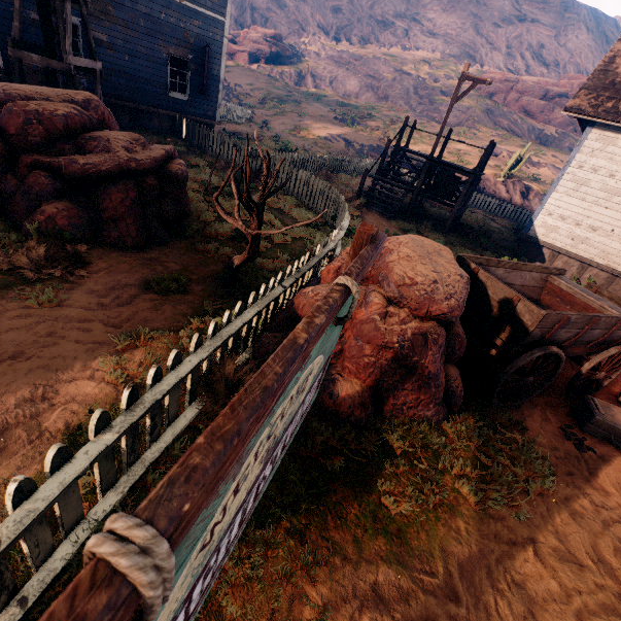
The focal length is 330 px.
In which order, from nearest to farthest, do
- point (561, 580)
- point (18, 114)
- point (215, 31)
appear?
point (561, 580) → point (18, 114) → point (215, 31)

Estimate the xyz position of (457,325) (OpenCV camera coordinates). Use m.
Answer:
(1.97, 0.20, 4.38)

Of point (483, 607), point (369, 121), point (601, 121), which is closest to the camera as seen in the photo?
point (483, 607)

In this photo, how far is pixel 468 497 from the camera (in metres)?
3.43

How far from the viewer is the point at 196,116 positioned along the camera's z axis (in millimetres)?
15740

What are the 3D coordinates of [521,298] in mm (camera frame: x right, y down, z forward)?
(2752, -162, 4269)

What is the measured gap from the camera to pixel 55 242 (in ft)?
16.1

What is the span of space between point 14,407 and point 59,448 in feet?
5.79

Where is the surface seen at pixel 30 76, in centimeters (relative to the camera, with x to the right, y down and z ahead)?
(-926, -774, 1090)

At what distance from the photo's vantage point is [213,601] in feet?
7.44

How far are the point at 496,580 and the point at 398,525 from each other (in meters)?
0.88

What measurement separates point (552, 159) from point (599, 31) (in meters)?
50.0

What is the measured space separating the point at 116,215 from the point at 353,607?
6193mm

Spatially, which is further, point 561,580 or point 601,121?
point 601,121

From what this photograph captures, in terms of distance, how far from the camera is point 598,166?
426 inches

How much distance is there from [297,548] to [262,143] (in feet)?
73.4

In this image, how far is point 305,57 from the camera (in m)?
50.1

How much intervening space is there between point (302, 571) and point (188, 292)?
13.2 ft

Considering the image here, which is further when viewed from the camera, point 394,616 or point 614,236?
point 614,236

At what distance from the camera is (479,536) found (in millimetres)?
3138

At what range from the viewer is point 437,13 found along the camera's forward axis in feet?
189

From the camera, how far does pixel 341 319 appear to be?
168cm

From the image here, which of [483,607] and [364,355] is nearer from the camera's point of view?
[483,607]
